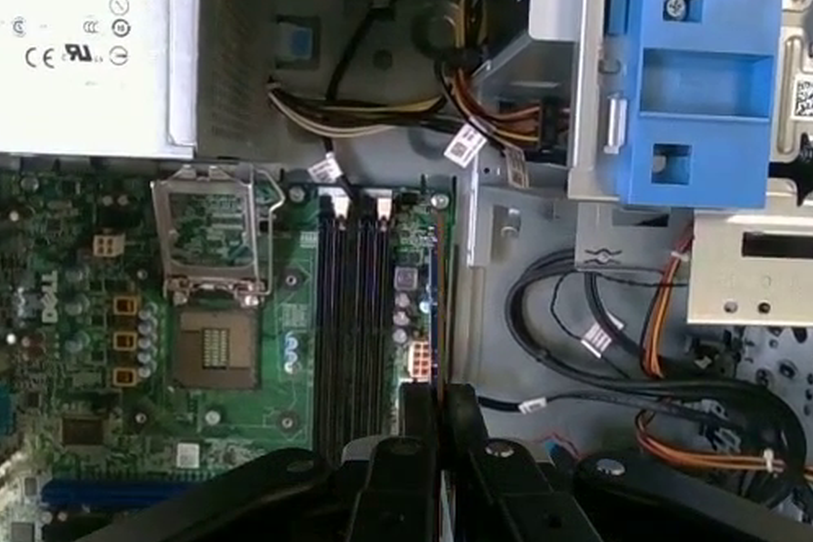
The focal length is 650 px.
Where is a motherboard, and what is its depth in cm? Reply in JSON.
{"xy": [175, 314], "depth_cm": 32.6}
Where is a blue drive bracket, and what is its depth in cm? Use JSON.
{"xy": [697, 0], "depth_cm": 17.2}
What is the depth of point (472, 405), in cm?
14.9
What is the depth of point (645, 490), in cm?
10.0
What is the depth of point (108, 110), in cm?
17.8
